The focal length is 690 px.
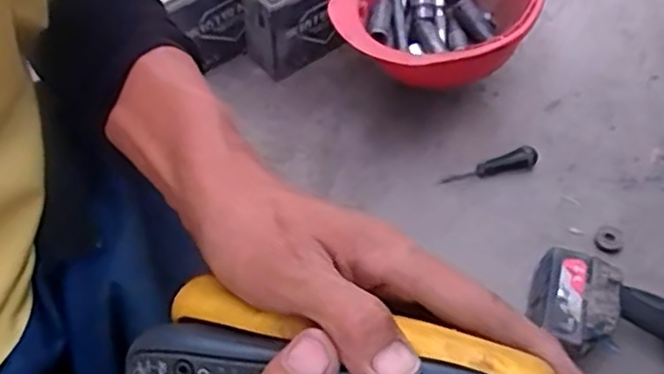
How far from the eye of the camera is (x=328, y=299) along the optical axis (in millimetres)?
265

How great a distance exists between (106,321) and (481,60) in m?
0.561

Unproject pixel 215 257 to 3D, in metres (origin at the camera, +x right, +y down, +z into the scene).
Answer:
(-0.050, 0.030, 0.295)

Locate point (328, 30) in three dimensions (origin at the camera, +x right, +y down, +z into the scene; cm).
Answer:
(-0.6, -21.4, 93.5)

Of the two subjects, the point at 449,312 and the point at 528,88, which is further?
the point at 528,88

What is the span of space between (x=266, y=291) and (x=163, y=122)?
0.117 meters

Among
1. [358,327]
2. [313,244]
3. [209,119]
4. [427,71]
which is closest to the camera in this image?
[358,327]

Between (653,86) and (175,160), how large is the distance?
2.610 feet

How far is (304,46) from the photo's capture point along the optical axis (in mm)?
932

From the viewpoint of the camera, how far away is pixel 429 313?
0.957ft

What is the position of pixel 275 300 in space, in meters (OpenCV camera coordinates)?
(-0.023, 0.045, 0.276)

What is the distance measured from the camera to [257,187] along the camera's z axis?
0.306 meters

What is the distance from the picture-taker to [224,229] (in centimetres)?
29.7

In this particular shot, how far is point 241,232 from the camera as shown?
0.962 feet

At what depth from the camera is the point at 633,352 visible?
30.24 inches

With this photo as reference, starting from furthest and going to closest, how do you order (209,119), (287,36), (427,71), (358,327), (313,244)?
1. (287,36)
2. (427,71)
3. (209,119)
4. (313,244)
5. (358,327)

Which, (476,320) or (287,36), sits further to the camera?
(287,36)

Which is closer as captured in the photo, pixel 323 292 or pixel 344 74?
pixel 323 292

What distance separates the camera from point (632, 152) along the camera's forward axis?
886 millimetres

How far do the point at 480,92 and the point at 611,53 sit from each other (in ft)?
0.641

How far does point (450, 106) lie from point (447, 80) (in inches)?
5.64

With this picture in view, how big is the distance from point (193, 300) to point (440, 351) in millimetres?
113

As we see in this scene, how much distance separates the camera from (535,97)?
3.006 ft
